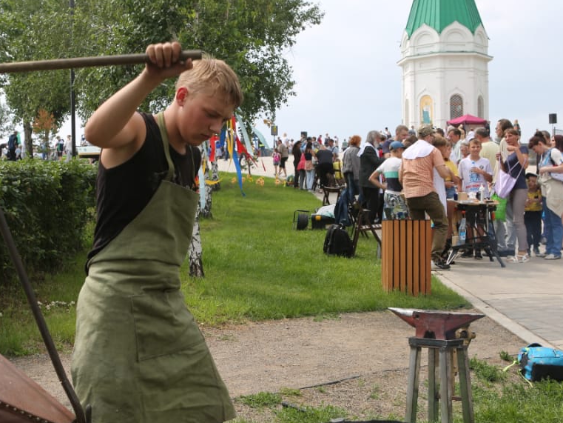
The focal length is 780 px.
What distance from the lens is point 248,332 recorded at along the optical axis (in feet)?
24.6

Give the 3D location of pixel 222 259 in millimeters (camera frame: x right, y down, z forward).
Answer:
(-872, 706, 11353)

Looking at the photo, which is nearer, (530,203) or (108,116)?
(108,116)

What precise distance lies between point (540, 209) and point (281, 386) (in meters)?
8.33

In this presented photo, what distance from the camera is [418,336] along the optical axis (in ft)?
15.2

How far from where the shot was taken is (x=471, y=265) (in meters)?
12.2

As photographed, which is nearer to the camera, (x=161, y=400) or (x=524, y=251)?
(x=161, y=400)

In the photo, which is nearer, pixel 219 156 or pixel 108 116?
pixel 108 116

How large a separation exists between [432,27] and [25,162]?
57.8m

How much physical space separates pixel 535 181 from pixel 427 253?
4.38 metres

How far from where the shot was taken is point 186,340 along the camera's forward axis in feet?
9.42

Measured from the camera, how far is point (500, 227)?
13.1 m

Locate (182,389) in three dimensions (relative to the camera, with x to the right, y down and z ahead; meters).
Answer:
(-0.36, 0.65, 2.83)

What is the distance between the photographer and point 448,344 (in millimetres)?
4481

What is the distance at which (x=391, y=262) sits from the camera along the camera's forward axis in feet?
30.1

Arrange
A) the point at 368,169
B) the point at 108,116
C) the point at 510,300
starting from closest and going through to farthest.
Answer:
the point at 108,116
the point at 510,300
the point at 368,169

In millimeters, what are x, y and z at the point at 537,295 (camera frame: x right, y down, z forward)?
(3026, 1001, 9503)

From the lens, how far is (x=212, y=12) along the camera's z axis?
42.8 ft

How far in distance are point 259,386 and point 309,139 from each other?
81.1ft

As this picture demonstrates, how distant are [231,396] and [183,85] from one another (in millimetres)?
3262

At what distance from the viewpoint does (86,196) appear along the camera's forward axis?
1035 centimetres

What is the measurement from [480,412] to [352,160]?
10.1 metres

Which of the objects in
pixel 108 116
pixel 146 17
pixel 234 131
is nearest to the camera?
pixel 108 116
